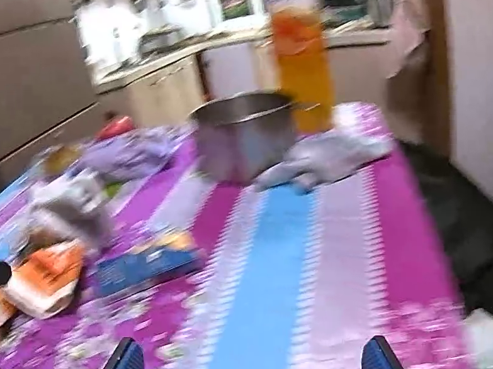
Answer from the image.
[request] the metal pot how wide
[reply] 12.8 cm
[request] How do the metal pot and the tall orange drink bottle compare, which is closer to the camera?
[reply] The metal pot
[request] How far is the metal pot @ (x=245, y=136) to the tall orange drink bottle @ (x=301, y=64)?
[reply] 18.5 cm
